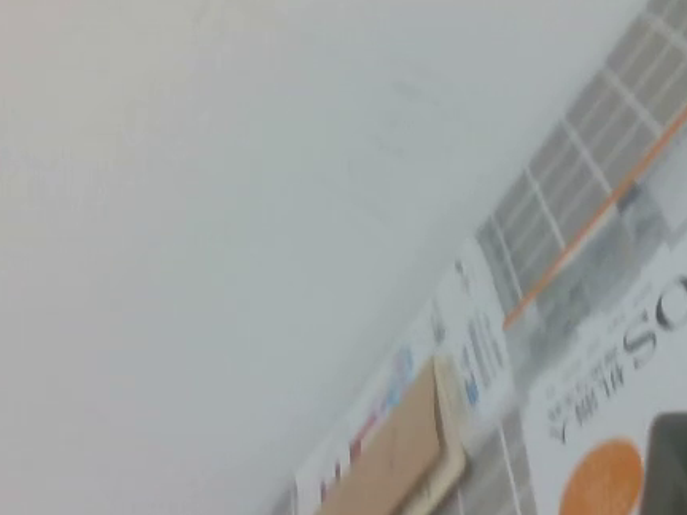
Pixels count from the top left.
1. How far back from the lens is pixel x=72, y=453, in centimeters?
86.4
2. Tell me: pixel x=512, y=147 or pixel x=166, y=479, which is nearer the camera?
pixel x=512, y=147
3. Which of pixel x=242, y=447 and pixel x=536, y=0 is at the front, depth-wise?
pixel x=536, y=0
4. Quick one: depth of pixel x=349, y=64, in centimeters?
70.2
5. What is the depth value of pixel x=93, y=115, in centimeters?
71.1
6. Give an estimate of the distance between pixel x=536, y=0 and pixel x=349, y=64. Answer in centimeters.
13.9
